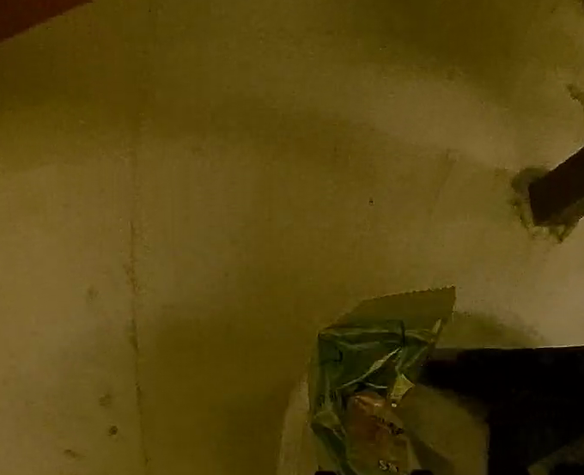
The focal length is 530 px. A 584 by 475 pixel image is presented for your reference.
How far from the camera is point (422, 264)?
1.390ft

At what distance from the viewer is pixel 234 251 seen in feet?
1.336

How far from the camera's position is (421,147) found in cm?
46.2

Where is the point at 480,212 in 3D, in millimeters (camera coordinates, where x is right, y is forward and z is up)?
(165, 448, 26)

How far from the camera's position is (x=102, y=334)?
14.75 inches

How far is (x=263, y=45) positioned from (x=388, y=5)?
5.75 inches

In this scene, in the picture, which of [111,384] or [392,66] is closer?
[111,384]

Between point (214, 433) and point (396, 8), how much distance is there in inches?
17.57

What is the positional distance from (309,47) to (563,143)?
27.3 centimetres

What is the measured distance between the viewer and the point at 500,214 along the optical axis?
1.479 ft

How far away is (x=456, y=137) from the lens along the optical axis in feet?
1.547

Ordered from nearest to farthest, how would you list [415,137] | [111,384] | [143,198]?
[111,384] < [143,198] < [415,137]

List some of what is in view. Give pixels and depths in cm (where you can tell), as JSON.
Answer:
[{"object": "pale tiled floor", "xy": [116, 164], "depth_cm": 42.1}, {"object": "crumpled green snack wrapper", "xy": [369, 387]}, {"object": "white round bin", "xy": [300, 438]}]

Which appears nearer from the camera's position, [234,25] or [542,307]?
[542,307]

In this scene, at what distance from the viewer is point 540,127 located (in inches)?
19.45

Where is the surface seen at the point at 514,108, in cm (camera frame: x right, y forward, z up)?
(21.8, 49.6, 14.0)

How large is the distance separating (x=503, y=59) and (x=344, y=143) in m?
0.221

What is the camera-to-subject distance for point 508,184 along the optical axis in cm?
46.4
